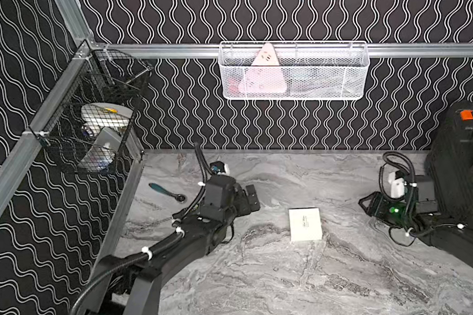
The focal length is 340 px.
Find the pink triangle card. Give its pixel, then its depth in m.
(265, 74), 0.879 m
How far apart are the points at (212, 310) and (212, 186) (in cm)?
36.9
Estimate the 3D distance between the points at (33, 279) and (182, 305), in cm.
33.8
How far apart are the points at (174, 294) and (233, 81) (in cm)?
58.6
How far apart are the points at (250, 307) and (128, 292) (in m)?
0.43
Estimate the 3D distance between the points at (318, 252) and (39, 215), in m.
0.70
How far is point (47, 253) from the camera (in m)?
0.80
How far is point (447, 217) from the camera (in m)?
0.69
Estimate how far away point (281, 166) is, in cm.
118.7
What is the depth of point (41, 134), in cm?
71.3
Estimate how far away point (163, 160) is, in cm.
121.2
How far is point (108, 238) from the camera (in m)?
1.06
